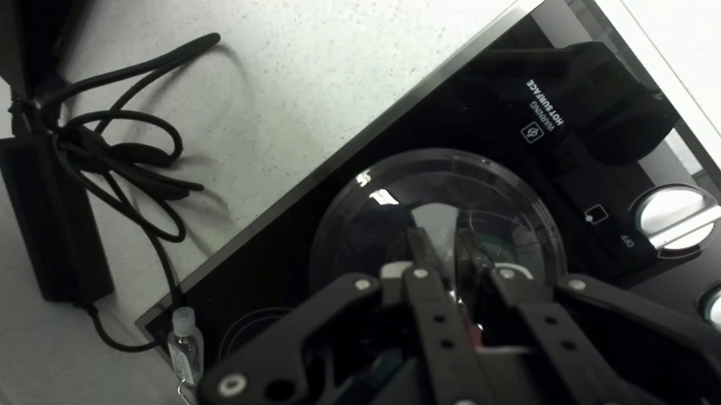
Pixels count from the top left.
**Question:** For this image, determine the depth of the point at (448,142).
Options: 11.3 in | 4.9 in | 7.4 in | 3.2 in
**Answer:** 11.3 in

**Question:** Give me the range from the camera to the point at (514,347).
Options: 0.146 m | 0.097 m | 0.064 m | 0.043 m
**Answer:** 0.097 m

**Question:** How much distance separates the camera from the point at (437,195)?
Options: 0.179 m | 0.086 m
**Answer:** 0.179 m

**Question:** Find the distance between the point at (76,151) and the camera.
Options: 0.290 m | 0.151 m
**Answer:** 0.290 m

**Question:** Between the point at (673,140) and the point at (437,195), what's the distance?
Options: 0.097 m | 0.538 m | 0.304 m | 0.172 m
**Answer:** 0.172 m

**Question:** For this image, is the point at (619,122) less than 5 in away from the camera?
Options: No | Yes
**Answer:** No

